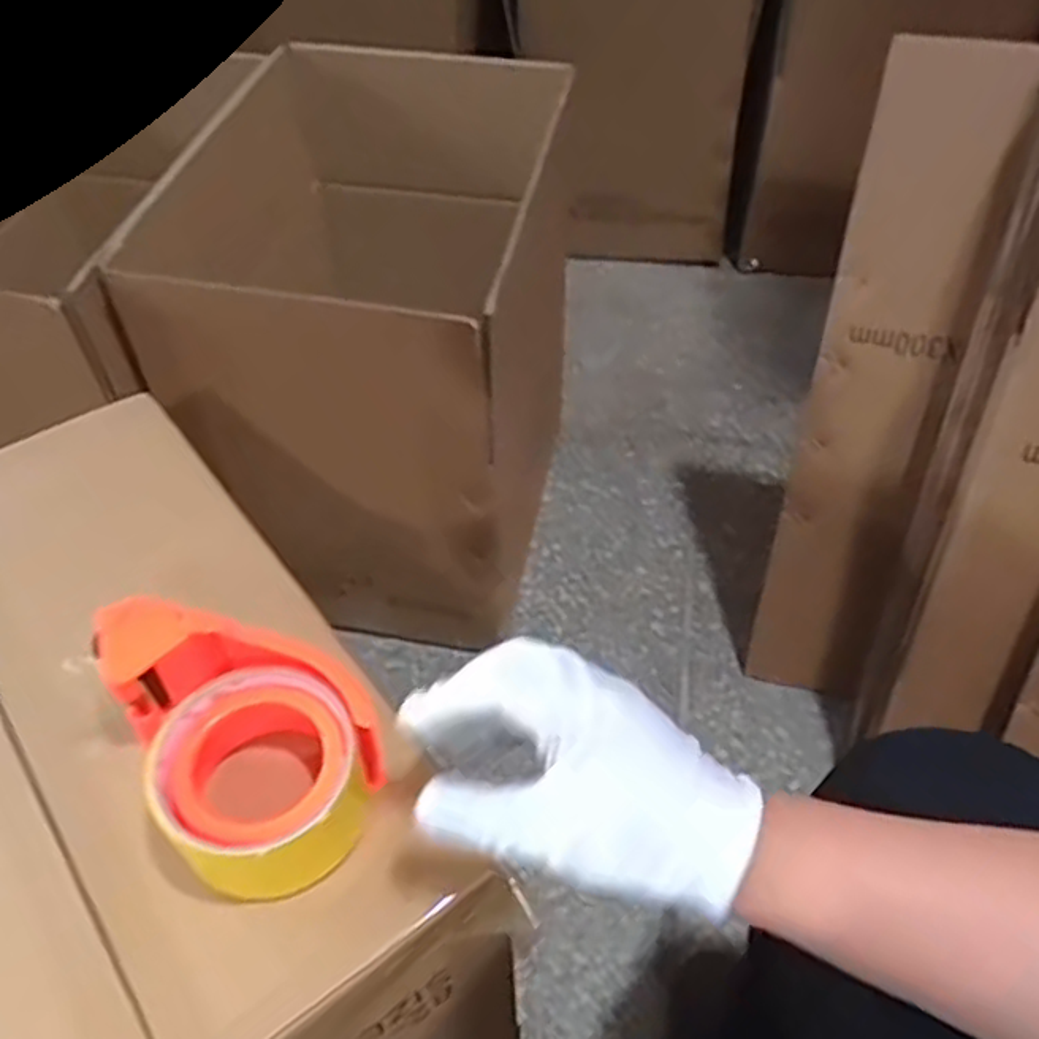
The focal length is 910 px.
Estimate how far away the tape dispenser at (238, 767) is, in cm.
41.5
